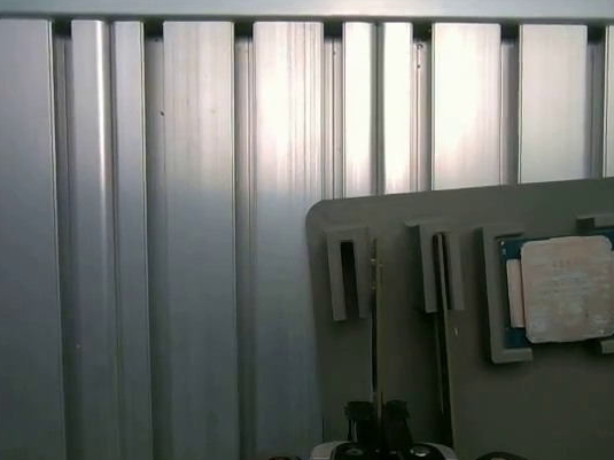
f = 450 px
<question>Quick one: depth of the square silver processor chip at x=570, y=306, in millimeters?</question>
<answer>185 mm.</answer>
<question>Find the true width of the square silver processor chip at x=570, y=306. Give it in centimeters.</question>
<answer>3.9 cm.</answer>
